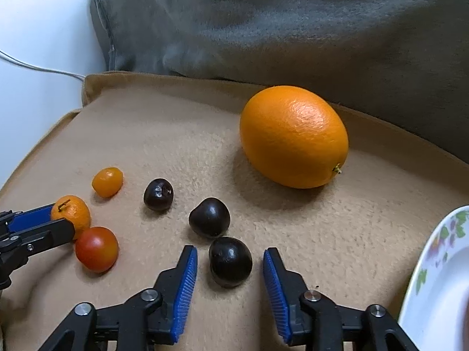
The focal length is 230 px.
Q1. If I'm setting the small dark round fruit at column 231, row 259 down, will it need less room than the large orange at column 294, row 138?
A1. yes

Q2. If a gripper carried one of them right in front of its camera, which would leave more of the scene visible, the small dark round fruit at column 231, row 259 or the large orange at column 294, row 138?
A2. the small dark round fruit

